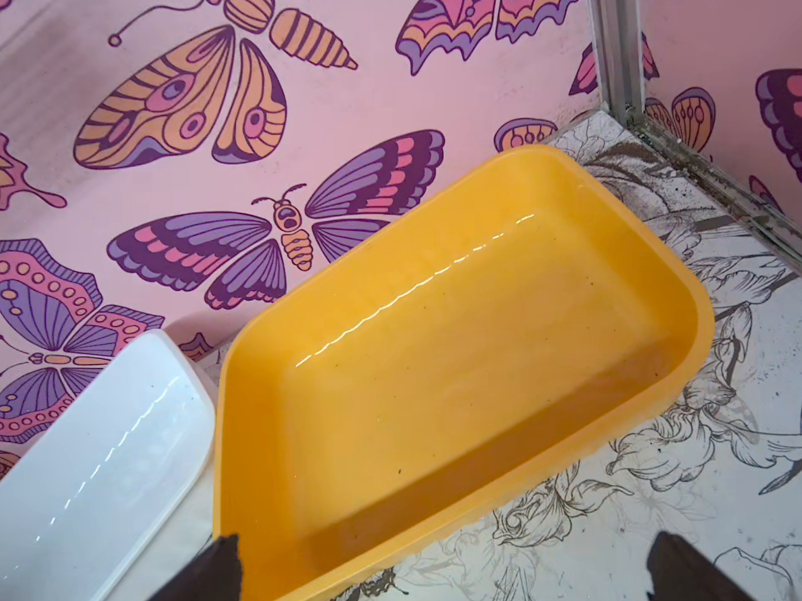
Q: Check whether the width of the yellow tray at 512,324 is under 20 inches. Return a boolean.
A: true
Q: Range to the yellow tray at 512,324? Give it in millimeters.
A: 364 millimeters
